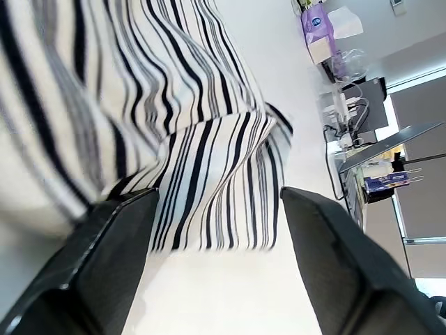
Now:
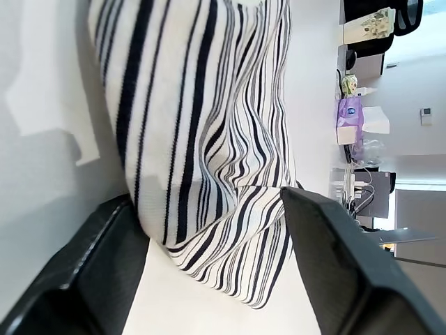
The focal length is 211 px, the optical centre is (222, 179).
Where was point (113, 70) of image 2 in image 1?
out of view
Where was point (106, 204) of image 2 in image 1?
on the gripper
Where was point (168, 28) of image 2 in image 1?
out of view
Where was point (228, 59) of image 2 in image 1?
out of view
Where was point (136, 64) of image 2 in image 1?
out of view
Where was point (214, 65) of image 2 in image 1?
out of view
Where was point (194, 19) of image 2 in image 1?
out of view
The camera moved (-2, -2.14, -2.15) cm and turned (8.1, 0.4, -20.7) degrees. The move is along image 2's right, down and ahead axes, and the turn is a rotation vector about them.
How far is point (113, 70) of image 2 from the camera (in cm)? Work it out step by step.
In image 1: out of view, so can't triangulate
Depth by eye: about 6.3 cm
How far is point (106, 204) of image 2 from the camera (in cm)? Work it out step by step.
In image 1: it moves with the camera, so can't triangulate
Depth by eye: about 6.9 cm
